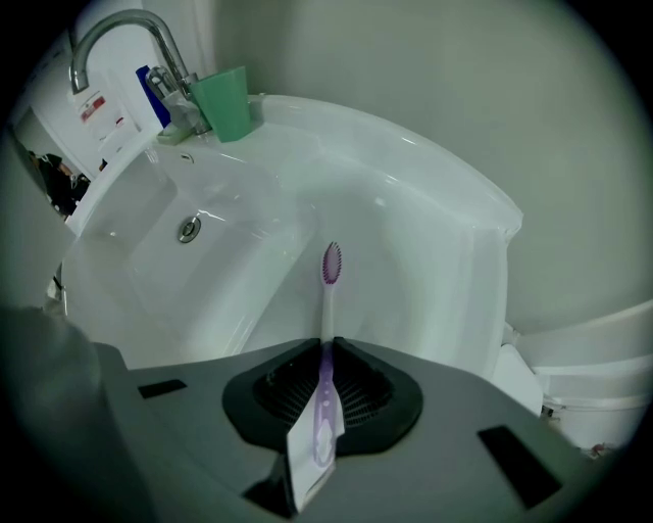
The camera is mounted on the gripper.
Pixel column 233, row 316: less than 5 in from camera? no
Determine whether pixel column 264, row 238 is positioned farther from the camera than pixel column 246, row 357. yes
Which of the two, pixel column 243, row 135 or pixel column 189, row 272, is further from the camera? pixel column 189, row 272
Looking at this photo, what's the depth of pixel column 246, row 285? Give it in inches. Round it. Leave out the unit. 9
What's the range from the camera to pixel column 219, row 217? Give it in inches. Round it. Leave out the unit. 11
